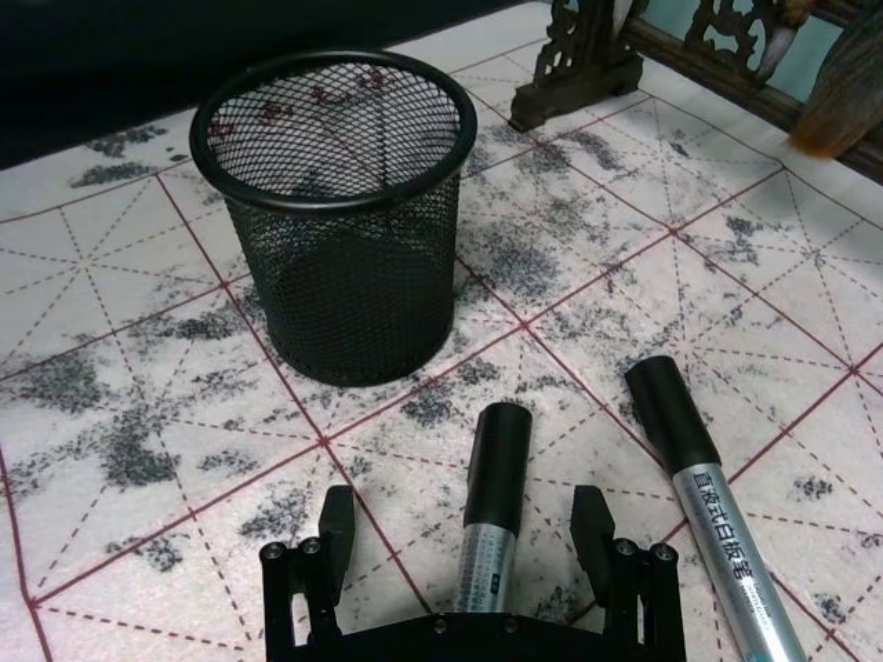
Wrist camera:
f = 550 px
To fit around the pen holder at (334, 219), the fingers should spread 8 centimetres.
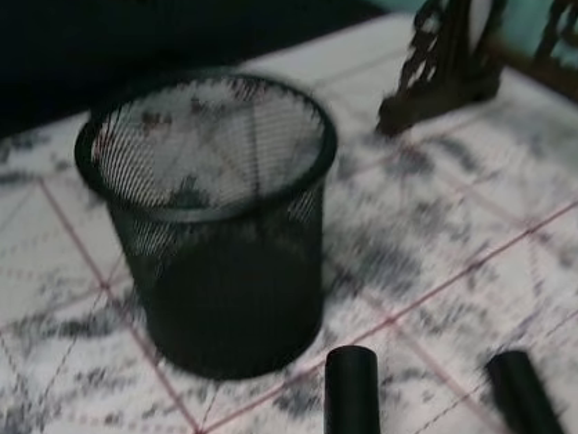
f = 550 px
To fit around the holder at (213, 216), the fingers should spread 8 centimetres.
